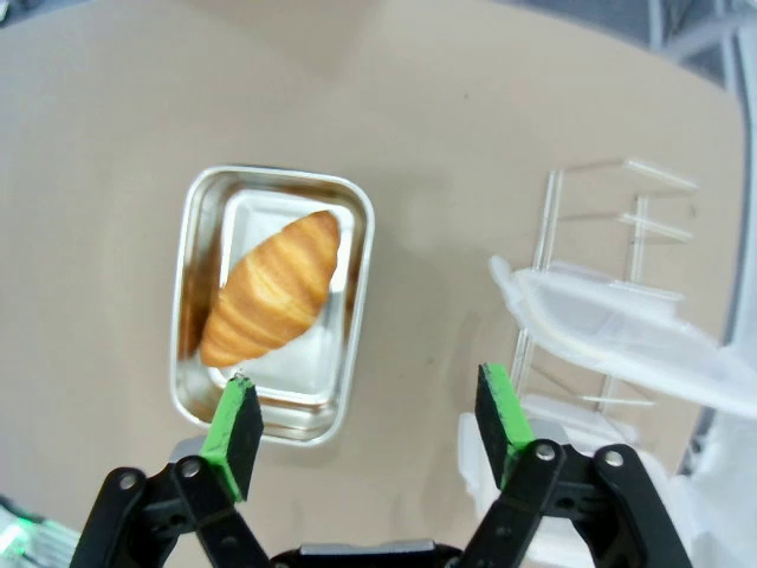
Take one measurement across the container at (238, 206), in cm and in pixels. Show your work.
Physical size ≈ 13.9 cm
Edges: (175, 290), (360, 317)
Size in the image = √((360 − 175)² + (317 − 290)²) = 187 px
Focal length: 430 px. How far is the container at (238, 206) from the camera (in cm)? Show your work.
Depth = focal length × physical size / size in the image = 430 × 13.9 / 187 = 32.0 cm
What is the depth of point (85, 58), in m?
0.323
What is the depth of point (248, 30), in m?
0.318
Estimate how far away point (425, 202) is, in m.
0.328
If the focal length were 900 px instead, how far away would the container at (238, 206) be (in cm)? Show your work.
Depth = focal length × physical size / size in the image = 900 × 13.9 / 187 = 66.9 cm
